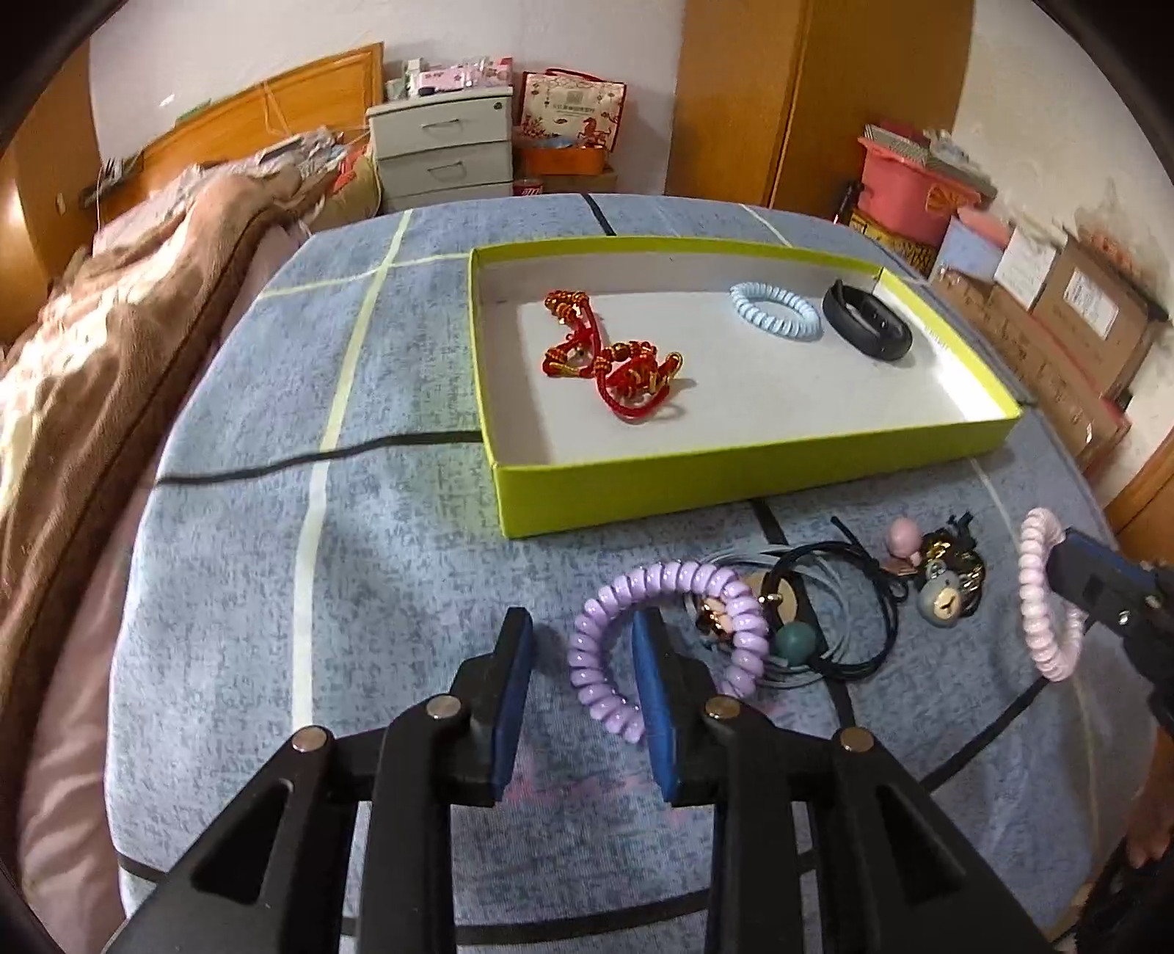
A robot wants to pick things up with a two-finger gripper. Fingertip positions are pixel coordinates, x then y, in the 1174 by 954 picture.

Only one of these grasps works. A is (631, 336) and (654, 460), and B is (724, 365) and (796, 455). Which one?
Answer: A

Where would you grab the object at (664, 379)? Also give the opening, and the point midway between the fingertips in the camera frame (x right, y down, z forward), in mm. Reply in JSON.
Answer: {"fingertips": [[557, 430], [690, 346]], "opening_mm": 81, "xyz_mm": [21, -50, 175]}

